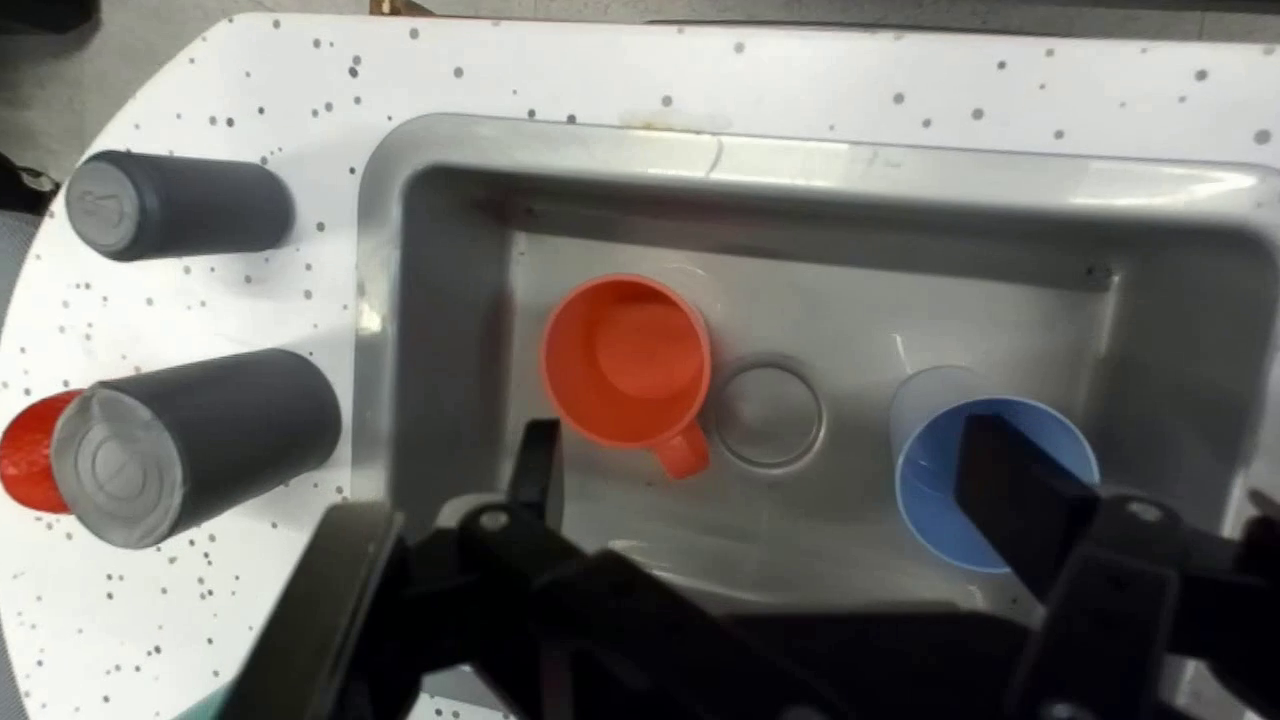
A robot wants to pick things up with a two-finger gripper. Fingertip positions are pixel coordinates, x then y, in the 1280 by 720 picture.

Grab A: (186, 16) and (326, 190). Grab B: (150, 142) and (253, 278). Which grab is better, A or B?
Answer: B

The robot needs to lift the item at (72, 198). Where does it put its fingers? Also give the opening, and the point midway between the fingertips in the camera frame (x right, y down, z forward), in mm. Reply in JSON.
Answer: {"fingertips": [[197, 117], [205, 298]], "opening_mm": 52, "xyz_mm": [-127, -44, 213]}

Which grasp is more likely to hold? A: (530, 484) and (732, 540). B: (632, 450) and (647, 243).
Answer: B

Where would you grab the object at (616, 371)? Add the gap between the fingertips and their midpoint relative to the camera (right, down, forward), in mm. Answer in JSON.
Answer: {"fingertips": [[584, 273], [716, 473]], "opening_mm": 90, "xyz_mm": [4, 5, 275]}

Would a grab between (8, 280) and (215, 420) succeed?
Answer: No

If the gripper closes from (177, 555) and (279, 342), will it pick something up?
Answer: Yes

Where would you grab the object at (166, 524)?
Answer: [[170, 330], [247, 544]]

